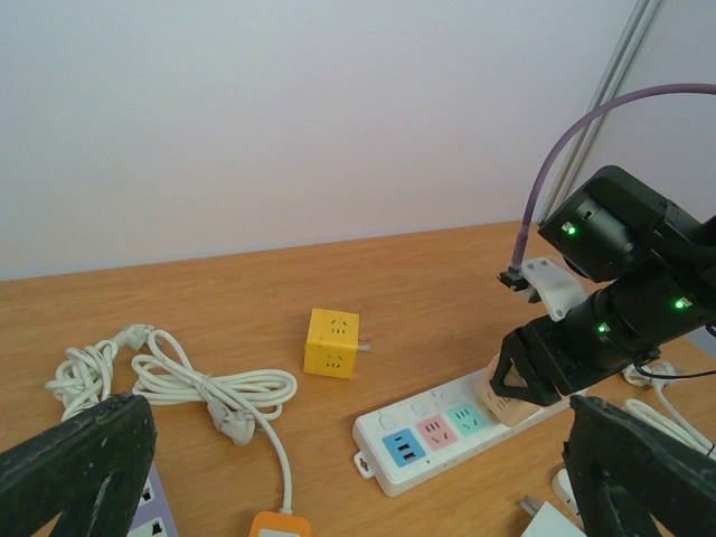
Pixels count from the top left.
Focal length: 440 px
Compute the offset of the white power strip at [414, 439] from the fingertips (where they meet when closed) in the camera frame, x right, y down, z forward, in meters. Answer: [0.061, 0.143, 0.349]
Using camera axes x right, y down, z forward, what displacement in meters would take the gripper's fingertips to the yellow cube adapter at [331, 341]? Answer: [-0.026, 0.053, 0.402]
